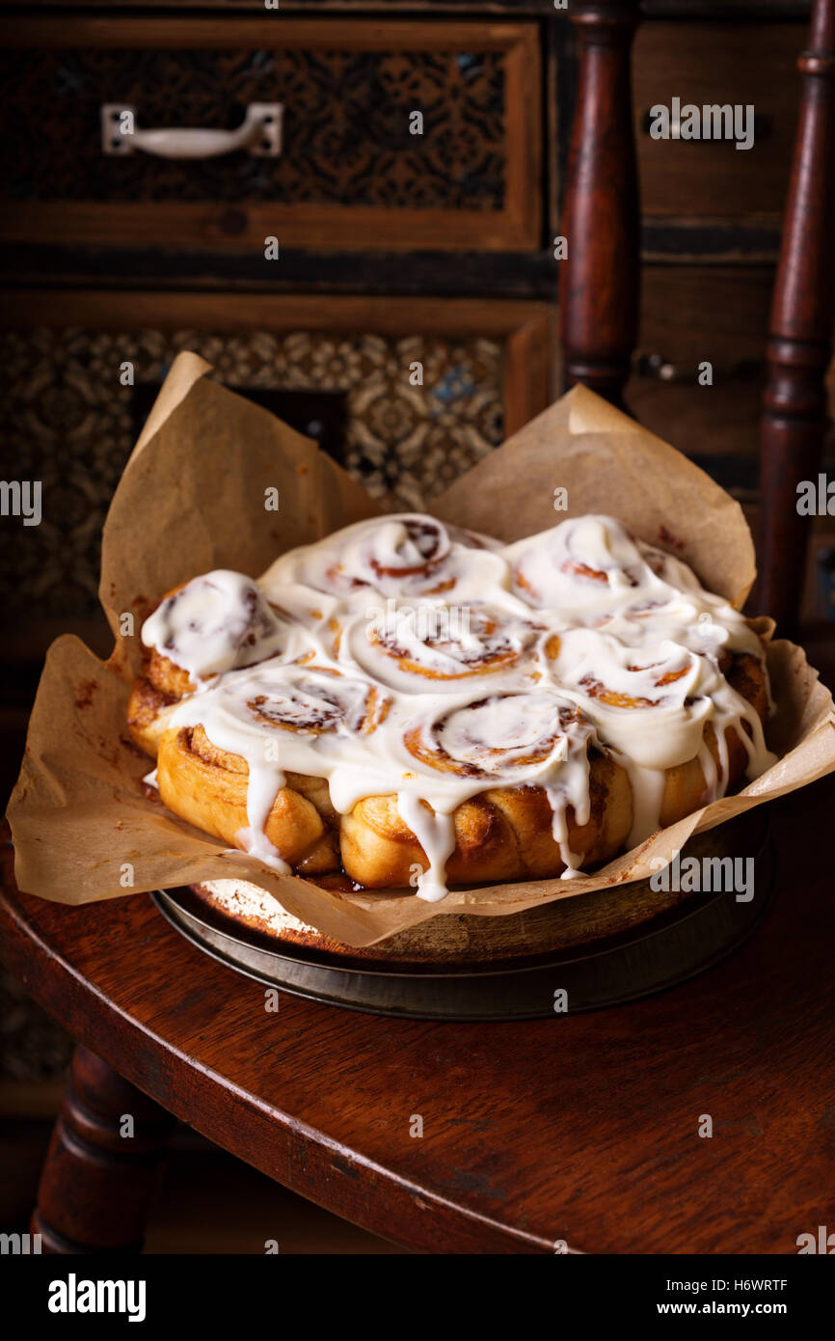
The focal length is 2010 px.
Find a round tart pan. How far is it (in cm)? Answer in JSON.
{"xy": [511, 975], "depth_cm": 80.3}
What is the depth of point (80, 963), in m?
0.828
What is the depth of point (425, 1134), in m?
0.746
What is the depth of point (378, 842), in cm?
81.9
